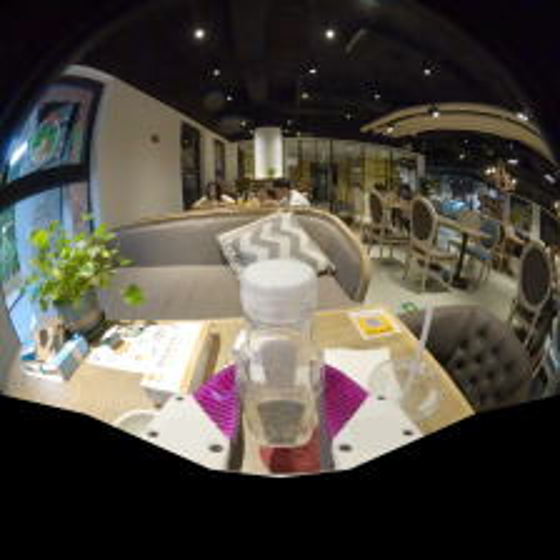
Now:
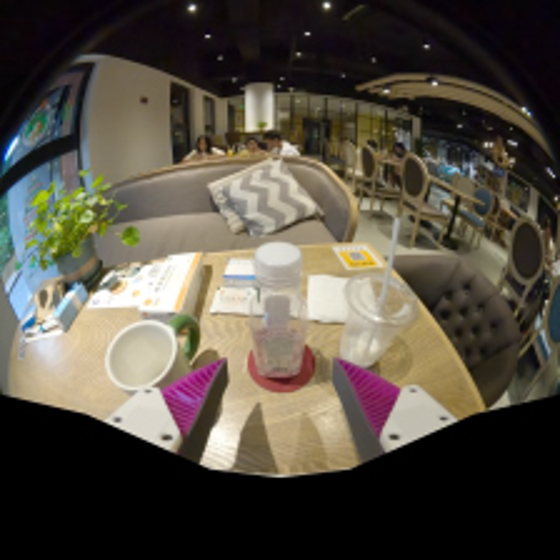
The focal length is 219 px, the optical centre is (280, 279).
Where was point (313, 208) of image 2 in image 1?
[325, 263]
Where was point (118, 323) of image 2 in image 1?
[121, 388]
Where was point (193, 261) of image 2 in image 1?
[200, 332]
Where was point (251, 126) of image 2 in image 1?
[260, 173]
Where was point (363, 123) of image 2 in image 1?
[369, 167]
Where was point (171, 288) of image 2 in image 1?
[176, 365]
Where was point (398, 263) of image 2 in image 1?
[413, 320]
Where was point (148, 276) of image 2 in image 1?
[153, 339]
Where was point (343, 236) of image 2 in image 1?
[356, 292]
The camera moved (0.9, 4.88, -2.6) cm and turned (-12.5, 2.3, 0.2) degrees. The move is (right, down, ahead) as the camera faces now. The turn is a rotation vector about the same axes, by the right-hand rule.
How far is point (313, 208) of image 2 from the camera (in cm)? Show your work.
Same point in image 1: (325, 263)
Lens distortion: small
Corrected for the turn = (325, 263) rotated by (12.5, -2.3, -0.2) degrees = (317, 214)
Shift in y = 214 - 208 = 6 px, too small to triangulate
Depth by eye ≈ 111.8 cm
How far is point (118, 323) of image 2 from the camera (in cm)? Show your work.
Same point in image 1: (121, 388)
Lens distortion: too large to triangulate
Depth by eye ≈ 30.9 cm
